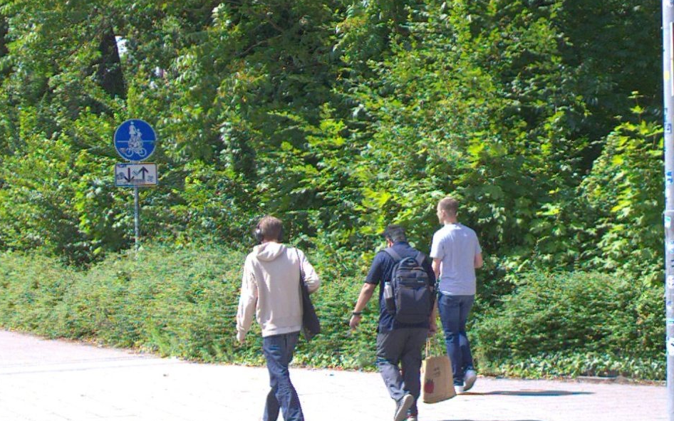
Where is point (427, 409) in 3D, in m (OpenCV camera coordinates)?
(0.73, 1.61, 19.85)

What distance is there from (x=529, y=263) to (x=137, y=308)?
862cm

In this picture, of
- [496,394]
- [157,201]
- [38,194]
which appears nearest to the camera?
[496,394]

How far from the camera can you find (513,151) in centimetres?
2515

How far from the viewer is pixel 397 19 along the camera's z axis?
93.6 ft

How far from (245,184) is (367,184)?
238 cm

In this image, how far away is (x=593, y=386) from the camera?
23128 mm

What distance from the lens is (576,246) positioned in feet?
82.4

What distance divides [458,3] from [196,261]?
17.6ft

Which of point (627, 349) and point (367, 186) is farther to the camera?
point (367, 186)

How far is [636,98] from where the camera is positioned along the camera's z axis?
1126 inches

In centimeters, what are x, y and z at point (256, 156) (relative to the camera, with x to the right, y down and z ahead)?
(-106, -70, 3215)

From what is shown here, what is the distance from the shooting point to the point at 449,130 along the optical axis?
87.0ft

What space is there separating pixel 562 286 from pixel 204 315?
17.1ft

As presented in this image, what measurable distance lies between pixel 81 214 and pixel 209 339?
1141cm

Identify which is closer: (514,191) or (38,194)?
(514,191)

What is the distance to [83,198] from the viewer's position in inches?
1537

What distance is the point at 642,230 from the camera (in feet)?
81.0

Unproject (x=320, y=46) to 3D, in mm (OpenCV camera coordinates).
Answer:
(-196, -2001, 30168)

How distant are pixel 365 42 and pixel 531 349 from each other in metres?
5.37

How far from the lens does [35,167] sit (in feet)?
131

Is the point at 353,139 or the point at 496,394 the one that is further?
the point at 353,139

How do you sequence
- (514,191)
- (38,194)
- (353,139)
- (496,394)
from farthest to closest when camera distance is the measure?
(38,194) → (353,139) → (514,191) → (496,394)
